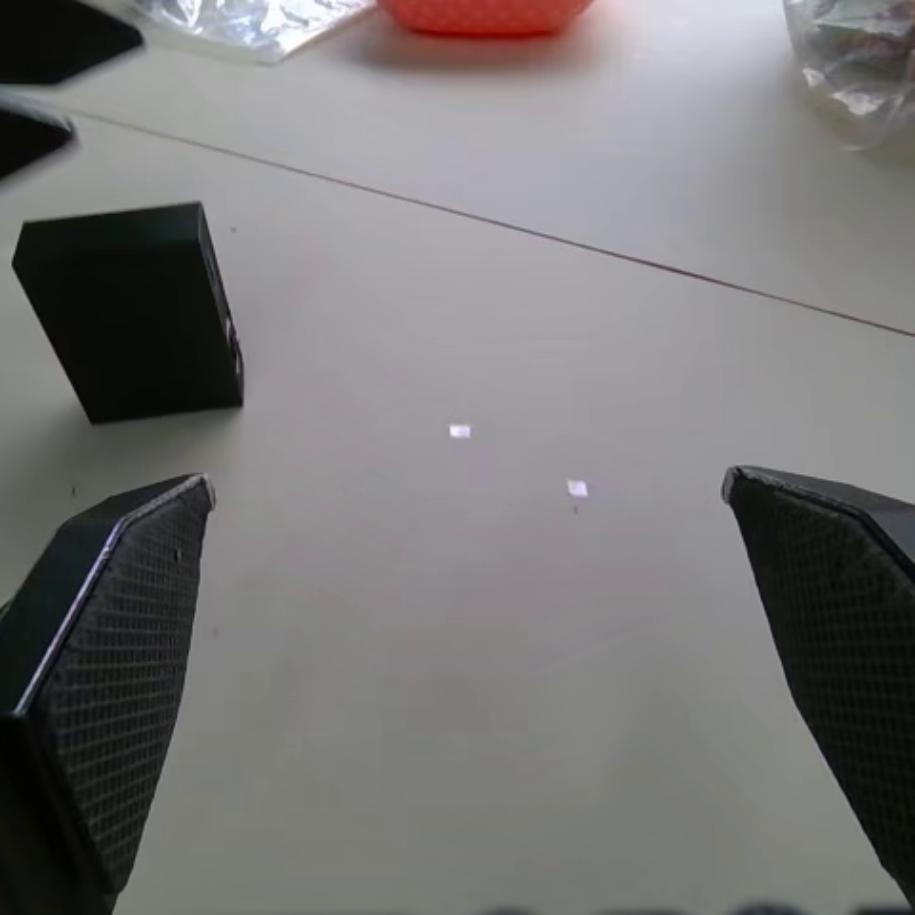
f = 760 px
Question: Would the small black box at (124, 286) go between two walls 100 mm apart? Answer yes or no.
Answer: Yes.

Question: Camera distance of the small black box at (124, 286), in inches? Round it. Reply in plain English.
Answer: The small black box at (124, 286) sits 7 in from the camera.

